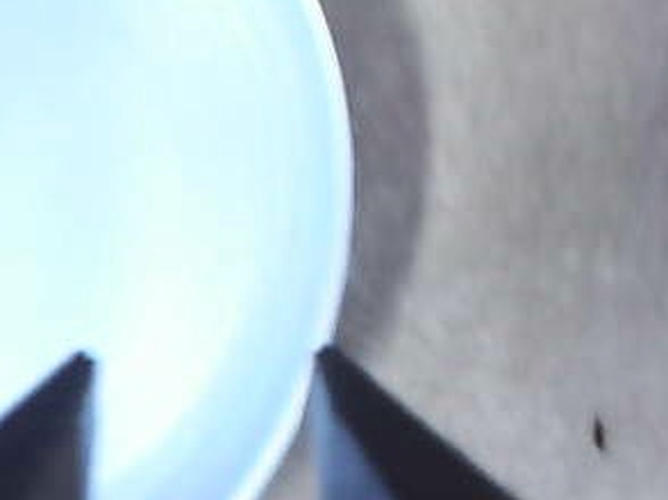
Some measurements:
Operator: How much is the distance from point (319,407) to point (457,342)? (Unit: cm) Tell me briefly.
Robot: A straight line from point (319,407) to point (457,342) would be 10.4 cm long.
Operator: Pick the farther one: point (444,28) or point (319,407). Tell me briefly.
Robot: Of point (444,28) and point (319,407), the more remote from the camera is point (444,28).
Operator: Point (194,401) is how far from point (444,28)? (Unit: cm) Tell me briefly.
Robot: The distance from point (444,28) to point (194,401) is 9.7 cm.
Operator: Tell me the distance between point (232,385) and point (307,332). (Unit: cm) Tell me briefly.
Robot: Between point (232,385) and point (307,332), the distance is 2.6 cm.
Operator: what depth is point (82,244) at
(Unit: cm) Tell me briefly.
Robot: Point (82,244) has a depth from the camera of 23.6 cm.
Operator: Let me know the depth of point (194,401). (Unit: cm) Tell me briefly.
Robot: From the lens, point (194,401) is about 22.7 cm away.
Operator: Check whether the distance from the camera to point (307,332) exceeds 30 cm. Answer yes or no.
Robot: no
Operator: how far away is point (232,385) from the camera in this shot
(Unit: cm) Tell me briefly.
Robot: Point (232,385) lies at roughly 22.5 cm from the camera.
